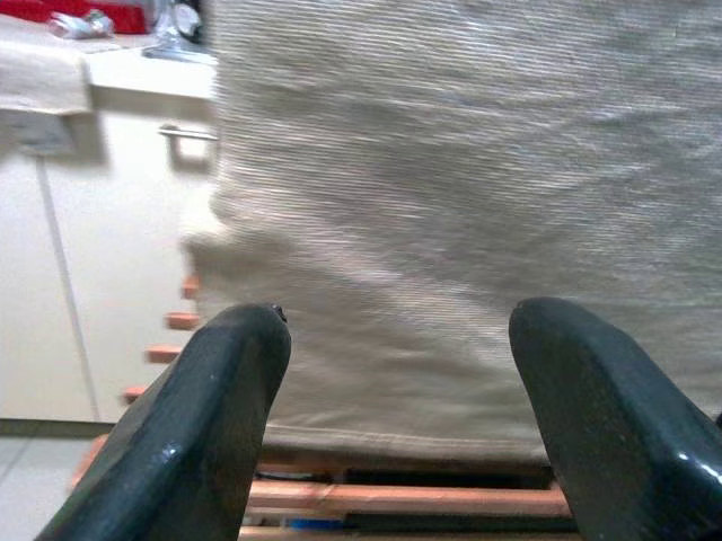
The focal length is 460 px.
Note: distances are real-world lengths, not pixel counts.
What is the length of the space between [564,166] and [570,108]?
2.5 centimetres

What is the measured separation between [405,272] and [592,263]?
0.095 m

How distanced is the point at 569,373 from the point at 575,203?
0.535 ft

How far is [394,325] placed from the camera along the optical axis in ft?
0.842

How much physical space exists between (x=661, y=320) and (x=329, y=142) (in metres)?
0.204

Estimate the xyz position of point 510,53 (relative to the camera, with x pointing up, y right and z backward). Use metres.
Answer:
(0.090, 0.060, -0.190)

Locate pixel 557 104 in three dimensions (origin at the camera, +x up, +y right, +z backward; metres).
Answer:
(0.071, 0.083, -0.196)

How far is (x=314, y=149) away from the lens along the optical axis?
210mm

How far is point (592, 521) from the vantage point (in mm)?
69

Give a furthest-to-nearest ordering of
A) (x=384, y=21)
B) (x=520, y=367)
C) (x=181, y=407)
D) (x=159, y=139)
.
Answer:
(x=159, y=139), (x=384, y=21), (x=520, y=367), (x=181, y=407)

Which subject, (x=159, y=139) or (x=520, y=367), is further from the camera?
(x=159, y=139)

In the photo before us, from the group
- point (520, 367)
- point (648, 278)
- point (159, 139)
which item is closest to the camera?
point (520, 367)

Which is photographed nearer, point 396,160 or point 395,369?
point 396,160

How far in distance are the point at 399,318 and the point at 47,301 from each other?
788mm

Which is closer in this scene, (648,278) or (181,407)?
(181,407)

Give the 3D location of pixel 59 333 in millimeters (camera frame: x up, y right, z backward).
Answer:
(-115, -552, -826)

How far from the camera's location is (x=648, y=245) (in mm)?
229

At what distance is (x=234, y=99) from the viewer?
0.203 m

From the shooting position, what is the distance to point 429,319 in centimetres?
25.5

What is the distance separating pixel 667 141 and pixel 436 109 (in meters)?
0.104

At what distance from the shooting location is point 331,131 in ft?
0.676

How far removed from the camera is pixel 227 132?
0.210m

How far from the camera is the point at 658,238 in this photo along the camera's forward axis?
0.228 metres
